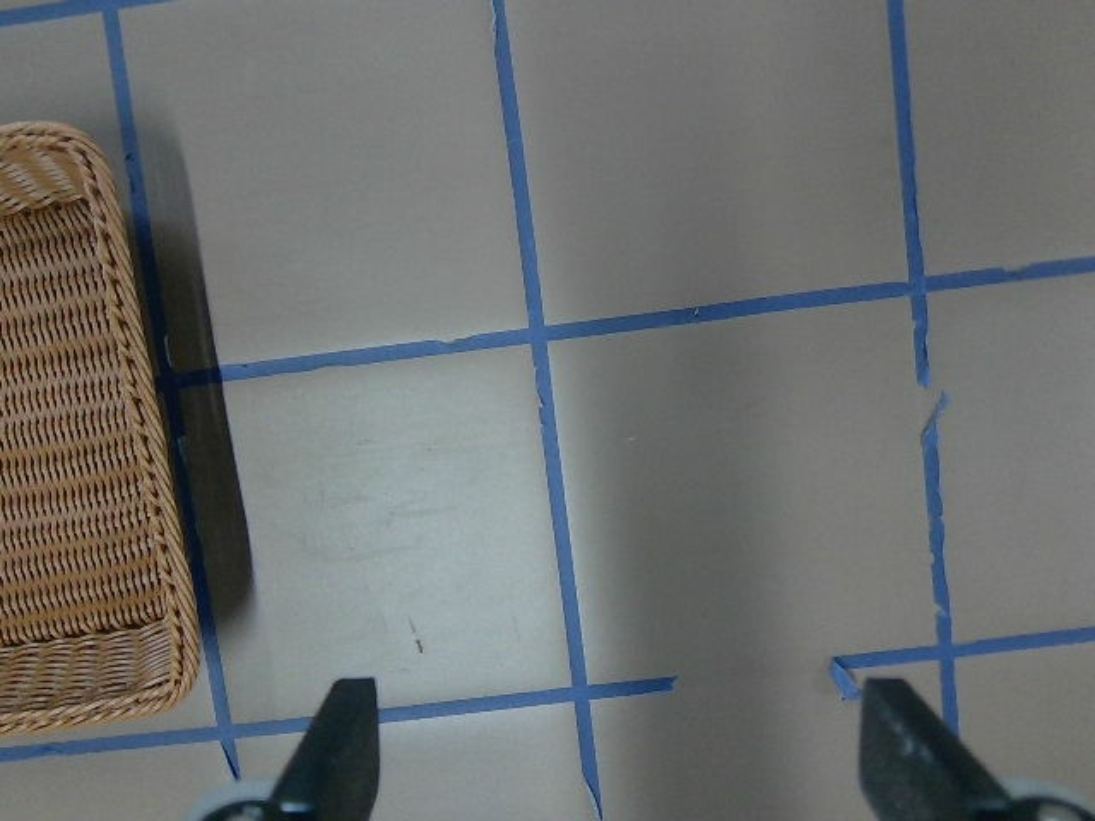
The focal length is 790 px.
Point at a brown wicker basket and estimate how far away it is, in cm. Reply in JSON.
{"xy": [69, 430], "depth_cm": 50.0}
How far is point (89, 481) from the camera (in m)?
0.50
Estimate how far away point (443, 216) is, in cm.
49.8
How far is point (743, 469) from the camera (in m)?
0.51
